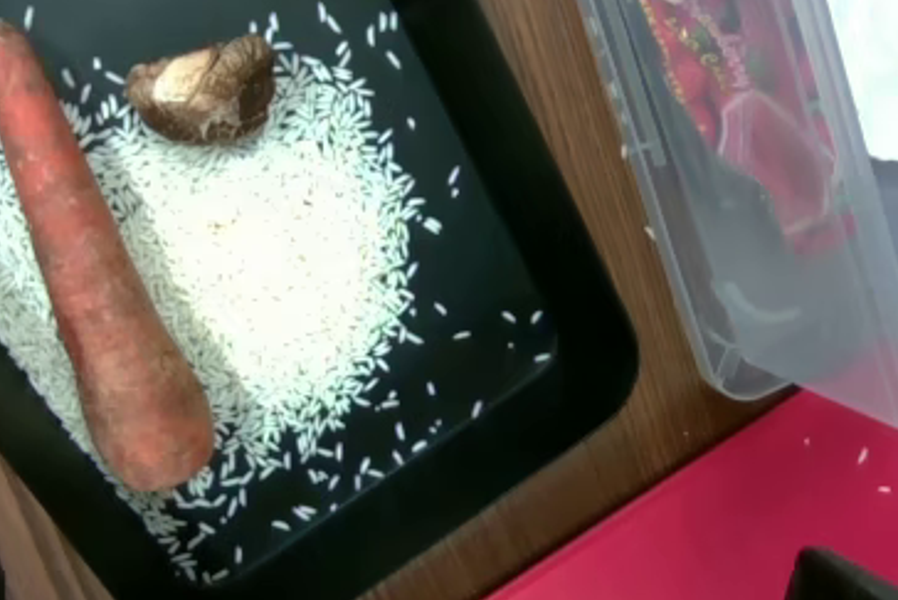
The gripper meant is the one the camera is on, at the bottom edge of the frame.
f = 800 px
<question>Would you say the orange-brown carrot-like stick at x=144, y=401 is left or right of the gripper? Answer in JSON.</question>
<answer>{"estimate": "left"}</answer>
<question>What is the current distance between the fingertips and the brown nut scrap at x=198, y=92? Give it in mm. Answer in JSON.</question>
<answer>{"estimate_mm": 173}</answer>
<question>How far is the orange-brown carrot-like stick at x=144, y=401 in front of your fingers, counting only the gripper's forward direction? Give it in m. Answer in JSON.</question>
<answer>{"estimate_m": 0.122}</answer>
